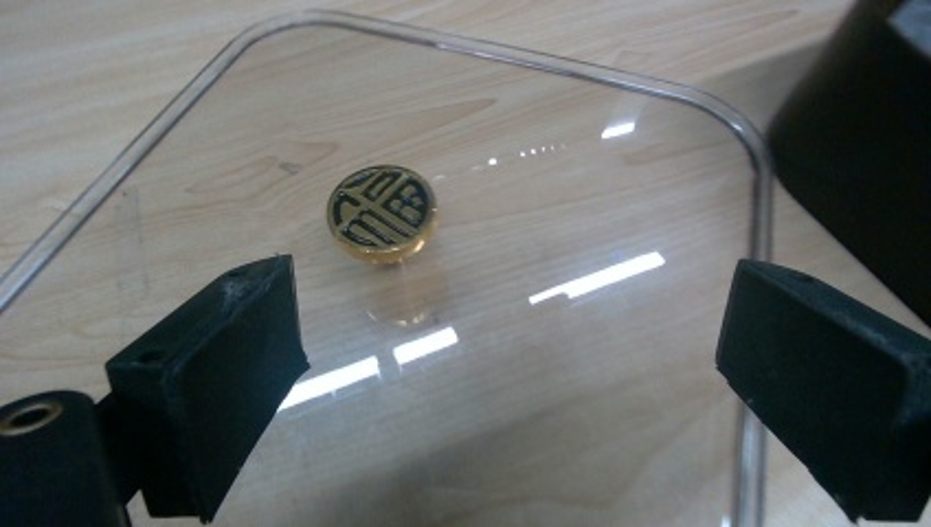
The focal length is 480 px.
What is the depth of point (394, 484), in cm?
13.5
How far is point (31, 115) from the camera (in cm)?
21.2
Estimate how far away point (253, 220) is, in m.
0.182
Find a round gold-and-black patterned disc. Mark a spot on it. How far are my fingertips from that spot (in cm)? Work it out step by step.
Where the fingertips would meet: at (506, 295), depth ≈ 11.4 cm
Round gold-and-black patterned disc: at (383, 203), depth ≈ 14.4 cm
Ahead = object depth - fingertip depth = 14.4 - 11.4 = 3.0 cm
Right of the fingertips ≈ -3.4 cm
Down from the fingertips ≈ -2.6 cm
Straight-line distance = sqrt(ahead^2 + right^2 + down^2) = sqrt(3.0^2 + (-3.4)^2 + (-2.6)^2) = 5.2 cm
